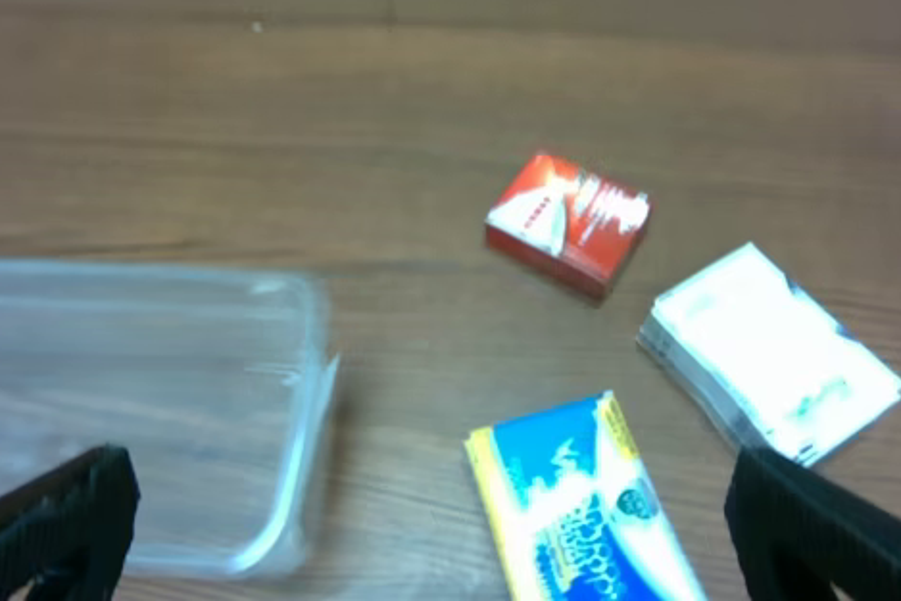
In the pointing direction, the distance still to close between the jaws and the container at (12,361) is 25.4 cm.
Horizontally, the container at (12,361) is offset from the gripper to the left.
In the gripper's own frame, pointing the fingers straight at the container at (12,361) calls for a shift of 26.2 cm to the left and 15.4 cm down.
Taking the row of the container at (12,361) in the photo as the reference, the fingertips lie below it.
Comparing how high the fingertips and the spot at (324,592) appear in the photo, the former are higher.
